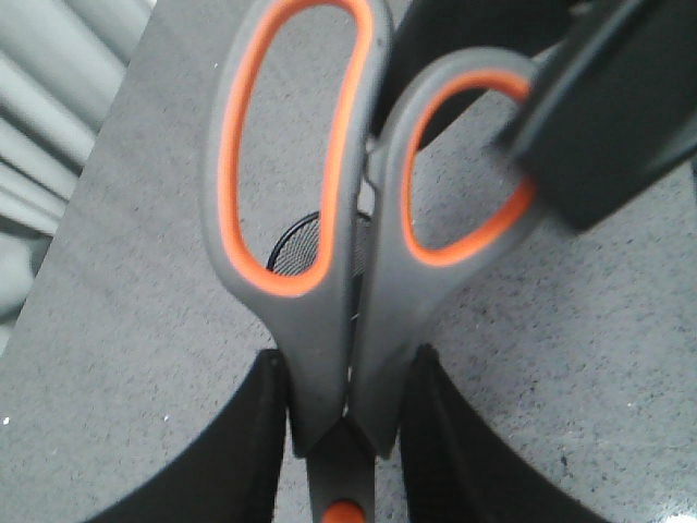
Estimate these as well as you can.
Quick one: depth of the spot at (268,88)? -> It's 61.3 cm away.
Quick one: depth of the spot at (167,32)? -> It's 75.1 cm away.
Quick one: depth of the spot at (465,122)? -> It's 49.0 cm away.
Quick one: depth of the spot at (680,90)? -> It's 8.0 cm away.
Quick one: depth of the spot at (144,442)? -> It's 44.3 cm away.
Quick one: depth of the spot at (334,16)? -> It's 63.2 cm away.
